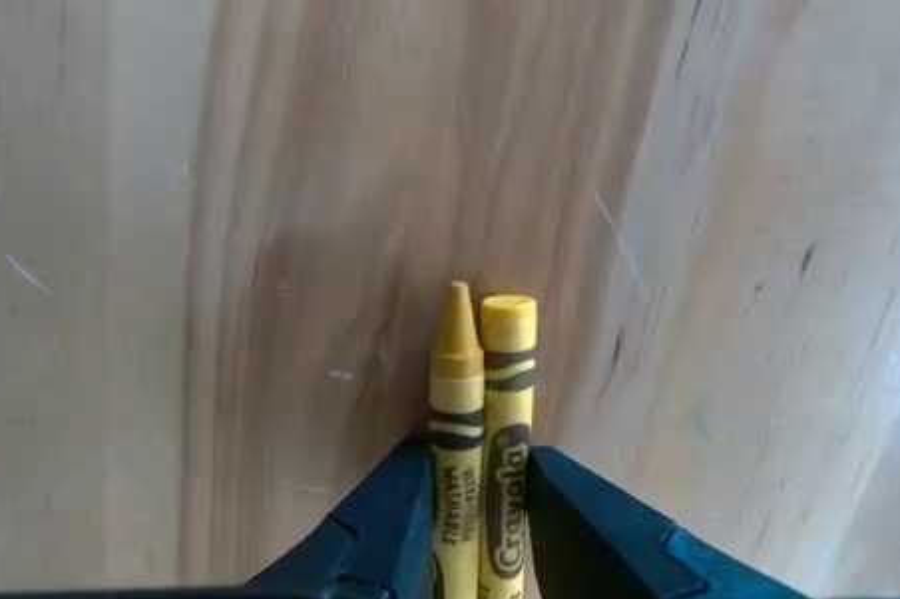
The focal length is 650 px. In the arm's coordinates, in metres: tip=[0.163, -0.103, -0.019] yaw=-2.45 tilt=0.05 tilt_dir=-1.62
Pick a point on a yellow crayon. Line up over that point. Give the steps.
Yellow crayon: pixel (506, 309)
Spot straight below the gripper: (493, 468)
Offset right in the image ~ -0.001 m
Offset up in the image ~ 0.029 m
Image right, in the arm's axes = (cos(yaw), sin(yaw)) = (cos(-2.45), sin(-2.45)) = (-0.770, -0.638)
Image up, in the arm's axes = (-sin(yaw), cos(yaw)) = (0.638, -0.770)
Move = offset right * image right + offset up * image up = -0.001 * (-0.770, -0.638) + 0.029 * (0.638, -0.770) = (0.019, -0.022) m
Goal = tip + move = (0.163, -0.103) + (0.019, -0.022) = (0.182, -0.125) m
Length of the move = sqrt(0.019**2 + (-0.022)**2) = 0.029 m
Already lined up (within 0.02 m)? 0.029 >= 0.02, so no
